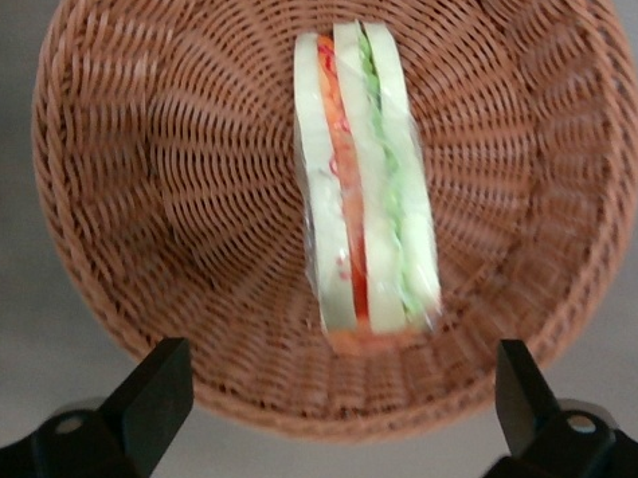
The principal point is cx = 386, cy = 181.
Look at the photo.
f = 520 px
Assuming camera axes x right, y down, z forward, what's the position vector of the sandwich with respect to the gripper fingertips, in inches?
(0.3, -1.1, 1.1)
